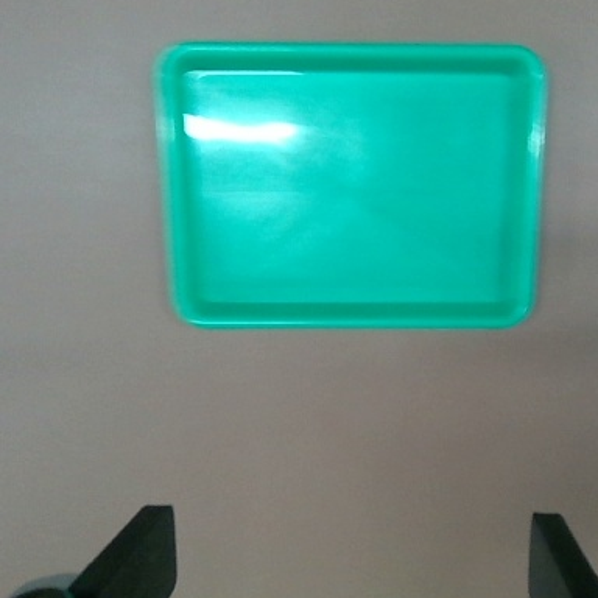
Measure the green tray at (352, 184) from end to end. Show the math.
Actual size ≈ 34.2 cm
Edge pixels: (164, 184), (539, 184)
Size in the image = 539 − 164 = 375 px
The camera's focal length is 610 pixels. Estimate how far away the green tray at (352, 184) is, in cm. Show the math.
Depth = focal length × actual size / size in the image = 610 × 34.2 / 375 = 55.6 cm
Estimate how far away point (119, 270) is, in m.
0.579
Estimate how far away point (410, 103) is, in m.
0.550
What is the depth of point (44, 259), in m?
0.575
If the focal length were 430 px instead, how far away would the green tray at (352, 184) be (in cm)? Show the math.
Depth = focal length × actual size / size in the image = 430 × 34.2 / 375 = 39.2 cm
